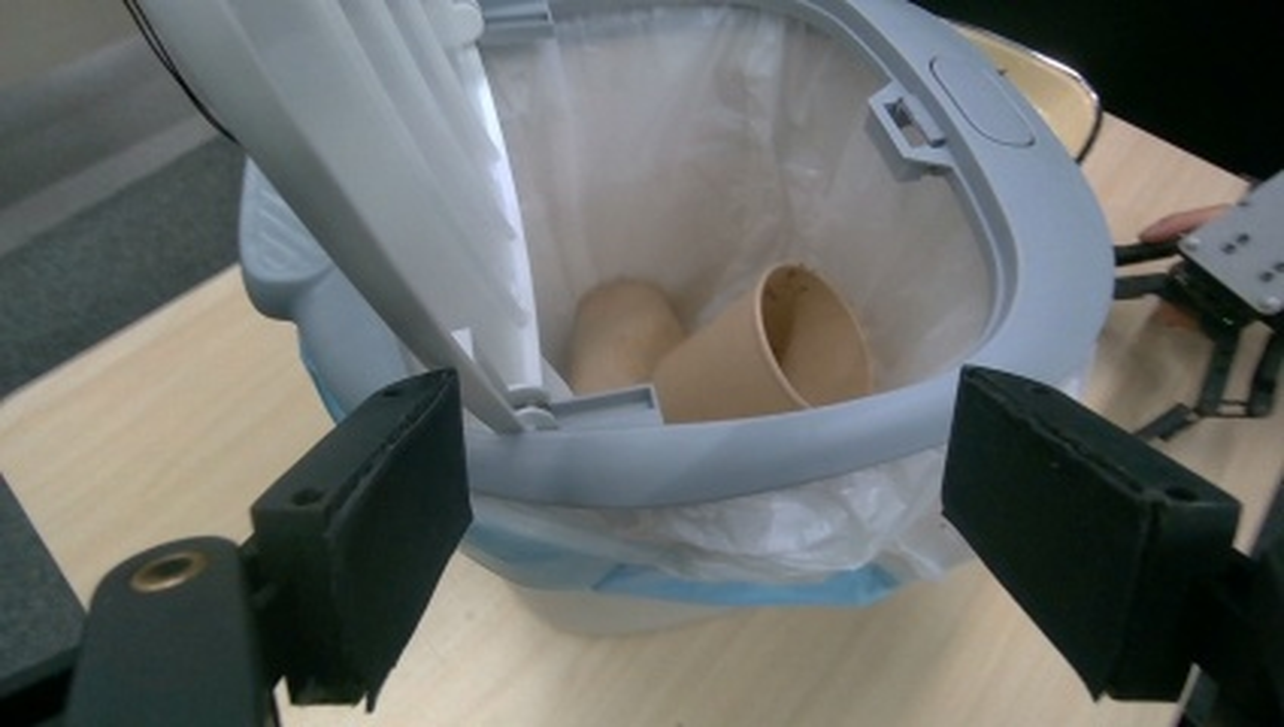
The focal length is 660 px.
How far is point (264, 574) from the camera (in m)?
0.062
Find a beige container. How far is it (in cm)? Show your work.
Position in the image: (800, 322)
Opposite edges: (657, 364), (856, 324)
Size in pixels = √((856 − 657)² + (364 − 324)²) = 203 px
Actual size ≈ 10.0 cm
Distance = focal length × actual size / size in pixels = 660 × 10.0 / 203 = 32.5 cm
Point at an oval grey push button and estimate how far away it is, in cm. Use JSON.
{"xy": [970, 83], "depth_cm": 19.4}
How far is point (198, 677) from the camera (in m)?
0.047
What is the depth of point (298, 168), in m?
0.078
